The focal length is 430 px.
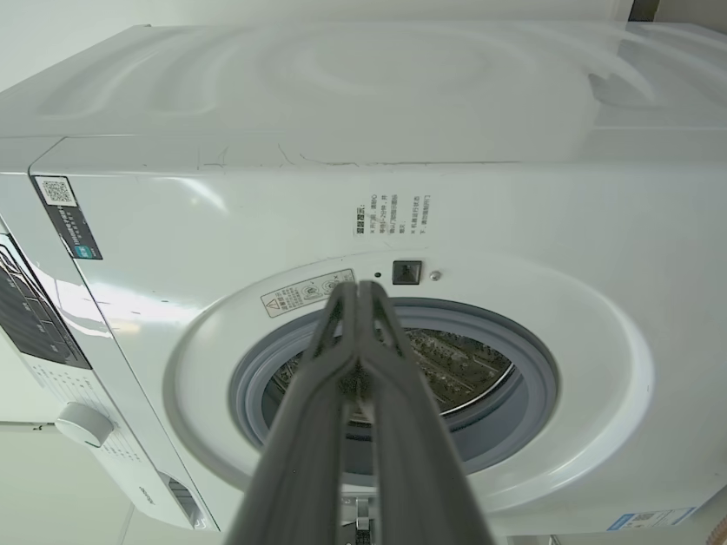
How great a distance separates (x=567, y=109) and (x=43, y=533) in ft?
4.962

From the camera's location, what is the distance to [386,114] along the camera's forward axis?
324 mm

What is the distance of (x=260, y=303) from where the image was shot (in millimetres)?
354

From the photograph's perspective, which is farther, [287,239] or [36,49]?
[36,49]

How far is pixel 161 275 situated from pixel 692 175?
363mm

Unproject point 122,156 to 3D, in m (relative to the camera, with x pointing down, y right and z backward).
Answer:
(-0.076, -0.157, -0.270)

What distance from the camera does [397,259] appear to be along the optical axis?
327 millimetres

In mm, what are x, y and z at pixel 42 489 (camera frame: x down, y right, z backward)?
(622, -919, -1173)

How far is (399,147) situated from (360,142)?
0.027 m

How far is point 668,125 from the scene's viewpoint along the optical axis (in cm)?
30.7

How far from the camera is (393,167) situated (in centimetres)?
26.0

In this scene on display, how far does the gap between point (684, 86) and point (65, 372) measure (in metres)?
0.643

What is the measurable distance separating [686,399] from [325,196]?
0.416 metres

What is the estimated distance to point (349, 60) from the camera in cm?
46.9

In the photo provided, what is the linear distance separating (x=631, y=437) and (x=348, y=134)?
1.461ft

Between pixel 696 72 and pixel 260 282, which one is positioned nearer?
pixel 260 282

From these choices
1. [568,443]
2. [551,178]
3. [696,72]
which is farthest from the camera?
[568,443]

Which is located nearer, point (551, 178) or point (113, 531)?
point (551, 178)

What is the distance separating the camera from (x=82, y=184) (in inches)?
10.32

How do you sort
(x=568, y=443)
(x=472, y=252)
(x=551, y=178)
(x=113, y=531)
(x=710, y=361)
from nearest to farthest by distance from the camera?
(x=551, y=178)
(x=472, y=252)
(x=710, y=361)
(x=568, y=443)
(x=113, y=531)

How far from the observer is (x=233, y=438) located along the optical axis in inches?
19.48

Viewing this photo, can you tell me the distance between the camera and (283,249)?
0.972 ft

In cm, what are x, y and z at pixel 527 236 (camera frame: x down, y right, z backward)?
(-2.5, 11.1, -29.2)
